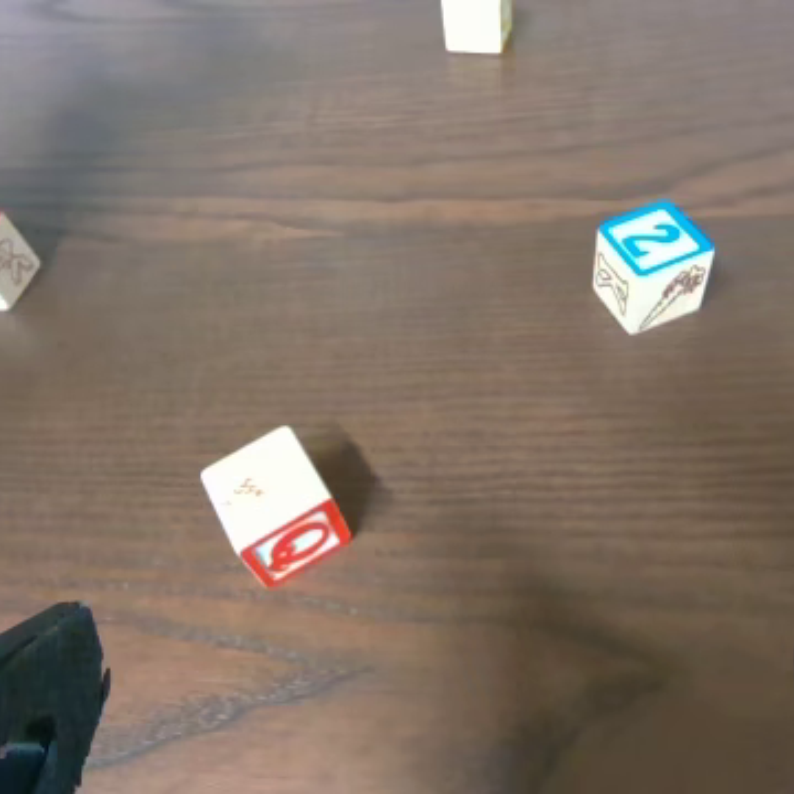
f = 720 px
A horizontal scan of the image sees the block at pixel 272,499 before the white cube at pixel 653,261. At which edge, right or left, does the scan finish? right
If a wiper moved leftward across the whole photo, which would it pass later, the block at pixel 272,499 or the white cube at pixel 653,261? the block
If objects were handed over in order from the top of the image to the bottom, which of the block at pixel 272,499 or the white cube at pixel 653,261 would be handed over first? the white cube
